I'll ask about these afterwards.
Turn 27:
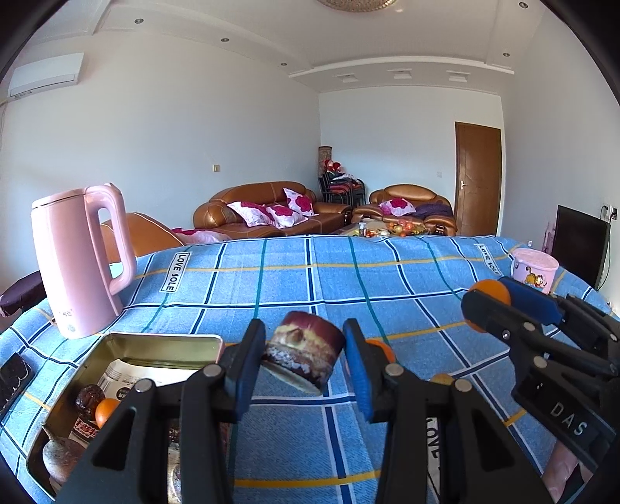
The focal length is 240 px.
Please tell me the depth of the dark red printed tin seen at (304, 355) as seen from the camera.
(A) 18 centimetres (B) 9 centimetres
B

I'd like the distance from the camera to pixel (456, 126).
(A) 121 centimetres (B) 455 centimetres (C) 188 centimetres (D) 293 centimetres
D

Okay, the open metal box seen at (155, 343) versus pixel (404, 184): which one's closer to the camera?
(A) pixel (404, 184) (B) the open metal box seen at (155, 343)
B

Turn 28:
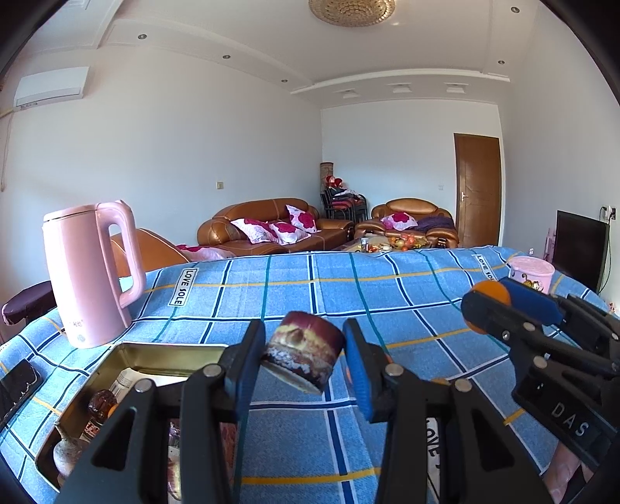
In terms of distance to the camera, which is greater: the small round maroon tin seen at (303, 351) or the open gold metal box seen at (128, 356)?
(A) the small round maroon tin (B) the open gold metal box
B

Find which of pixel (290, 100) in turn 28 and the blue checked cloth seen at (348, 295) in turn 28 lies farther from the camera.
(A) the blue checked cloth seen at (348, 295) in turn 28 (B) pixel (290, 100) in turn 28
B

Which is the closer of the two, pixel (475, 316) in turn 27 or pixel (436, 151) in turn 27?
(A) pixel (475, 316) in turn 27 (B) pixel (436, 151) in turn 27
A

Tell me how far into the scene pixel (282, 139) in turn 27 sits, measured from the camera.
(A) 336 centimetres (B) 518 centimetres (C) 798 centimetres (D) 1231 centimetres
A

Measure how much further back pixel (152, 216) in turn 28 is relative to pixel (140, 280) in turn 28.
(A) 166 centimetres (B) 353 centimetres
A

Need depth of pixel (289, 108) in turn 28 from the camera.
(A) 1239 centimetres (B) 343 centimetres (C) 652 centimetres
B

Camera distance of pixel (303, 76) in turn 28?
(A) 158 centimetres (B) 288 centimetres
B

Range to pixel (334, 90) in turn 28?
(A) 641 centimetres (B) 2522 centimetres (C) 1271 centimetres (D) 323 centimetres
D

